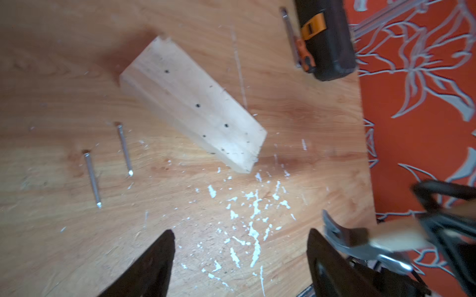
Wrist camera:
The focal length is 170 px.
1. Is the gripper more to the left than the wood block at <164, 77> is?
No.
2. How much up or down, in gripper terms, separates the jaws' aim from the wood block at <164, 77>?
2.5 inches up.
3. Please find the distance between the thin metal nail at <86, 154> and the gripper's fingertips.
7.9 inches.
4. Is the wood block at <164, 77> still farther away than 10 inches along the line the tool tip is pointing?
No.
